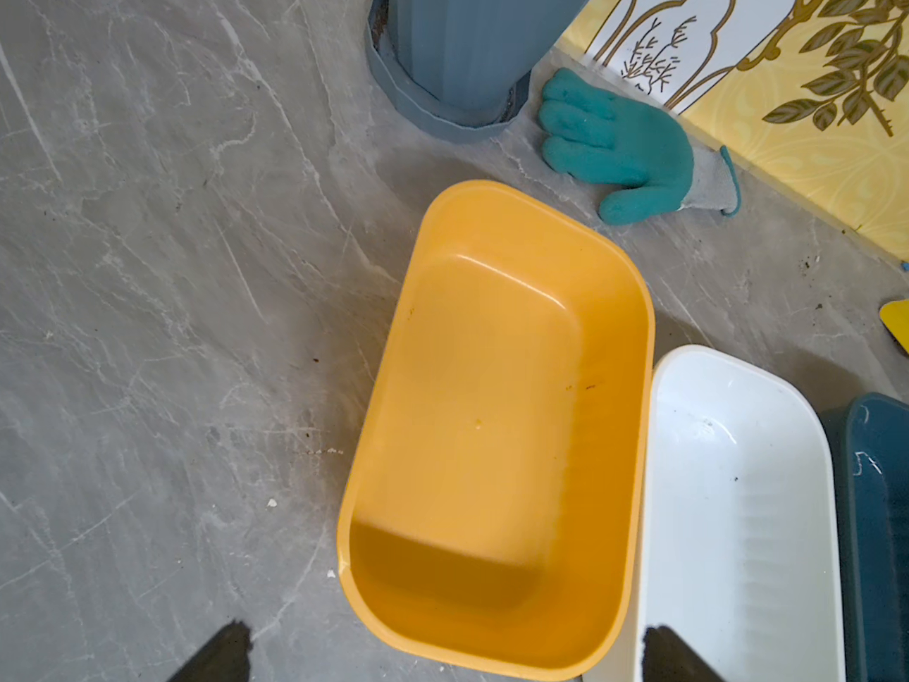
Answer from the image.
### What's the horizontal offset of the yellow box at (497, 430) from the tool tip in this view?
Maybe 3.9 cm to the right.

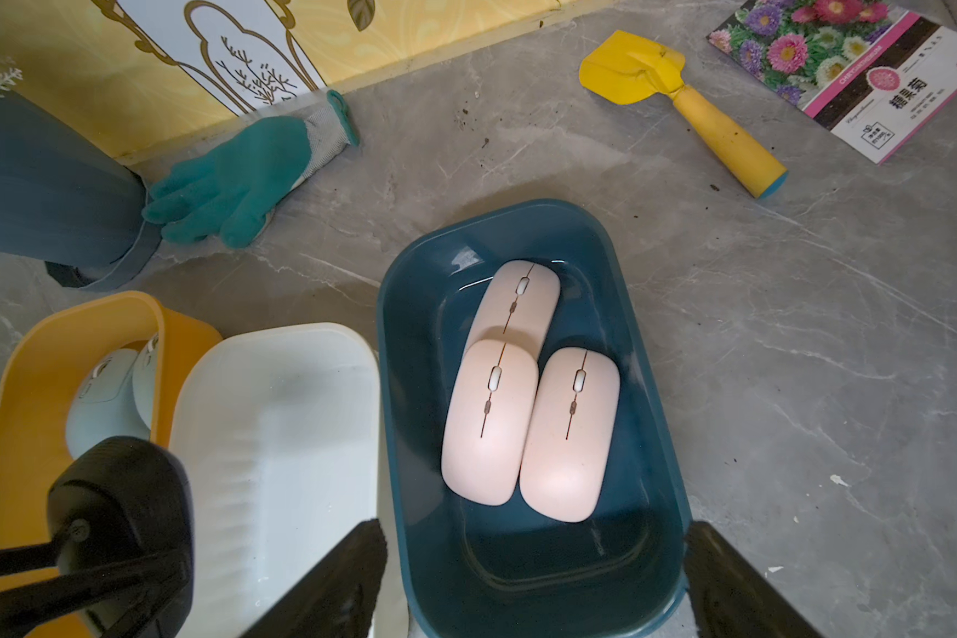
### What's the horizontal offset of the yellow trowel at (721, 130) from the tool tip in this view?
Maybe 14.9 cm to the right.

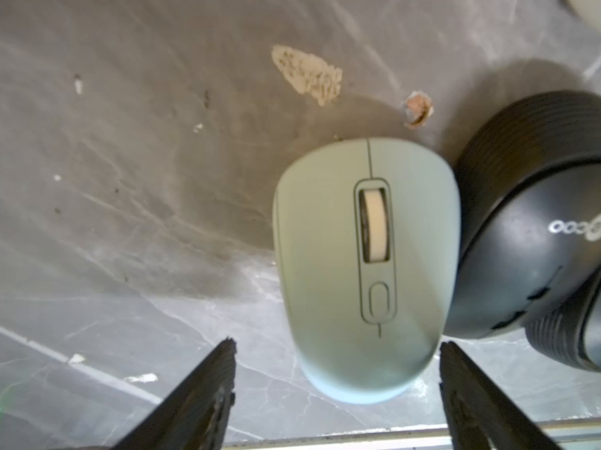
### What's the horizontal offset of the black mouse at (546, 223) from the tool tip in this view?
Maybe 6.1 cm to the right.

